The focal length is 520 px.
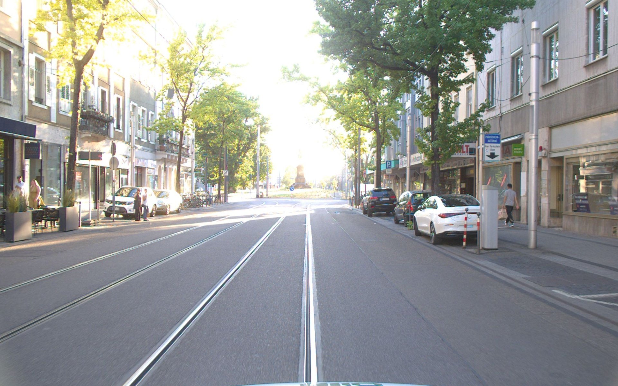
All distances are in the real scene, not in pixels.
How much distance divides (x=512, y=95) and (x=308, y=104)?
16183mm

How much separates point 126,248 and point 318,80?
27007 millimetres

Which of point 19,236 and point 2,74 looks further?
point 2,74

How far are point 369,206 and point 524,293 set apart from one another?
25.3 metres

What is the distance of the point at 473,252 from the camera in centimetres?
1390

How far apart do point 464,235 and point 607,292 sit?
249 inches

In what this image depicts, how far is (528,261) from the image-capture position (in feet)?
39.3

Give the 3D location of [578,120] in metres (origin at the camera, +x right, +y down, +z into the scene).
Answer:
(9.29, -2.33, 18.22)

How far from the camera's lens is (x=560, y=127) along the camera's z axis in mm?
19660

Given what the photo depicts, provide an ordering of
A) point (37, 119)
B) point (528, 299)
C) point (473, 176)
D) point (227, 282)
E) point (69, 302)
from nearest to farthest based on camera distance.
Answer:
point (69, 302) < point (528, 299) < point (227, 282) < point (37, 119) < point (473, 176)

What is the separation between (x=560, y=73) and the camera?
764 inches

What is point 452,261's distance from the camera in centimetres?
1196

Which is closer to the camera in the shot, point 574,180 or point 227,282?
point 227,282

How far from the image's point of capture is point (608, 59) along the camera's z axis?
16331mm

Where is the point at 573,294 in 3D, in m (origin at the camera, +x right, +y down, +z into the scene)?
(4.18, 1.61, 8.38)

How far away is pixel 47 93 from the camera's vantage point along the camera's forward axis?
27.1m

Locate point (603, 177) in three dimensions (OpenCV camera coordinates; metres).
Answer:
(11.40, -0.45, 20.42)

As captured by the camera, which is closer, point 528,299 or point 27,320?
point 27,320

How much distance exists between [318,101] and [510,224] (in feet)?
64.5

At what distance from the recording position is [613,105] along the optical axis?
16082 mm

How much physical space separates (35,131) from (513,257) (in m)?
21.4

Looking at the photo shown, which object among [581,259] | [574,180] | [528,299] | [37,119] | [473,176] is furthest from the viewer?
[473,176]

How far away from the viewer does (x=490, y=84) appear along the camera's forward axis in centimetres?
2731
